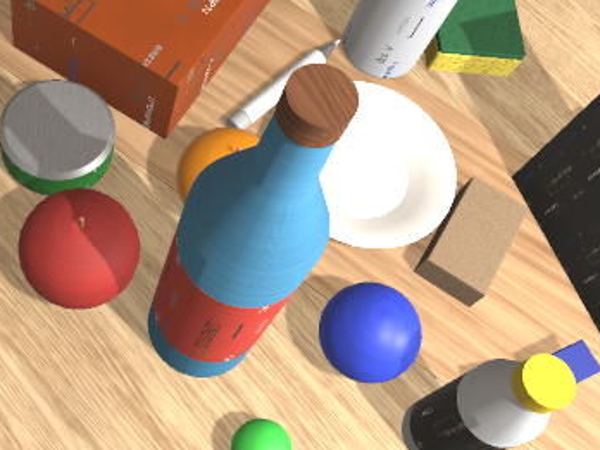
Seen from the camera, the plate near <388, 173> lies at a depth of 69.6 centimetres.
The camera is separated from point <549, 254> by 70.8 centimetres.
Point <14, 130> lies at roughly 59.1 centimetres from the camera.
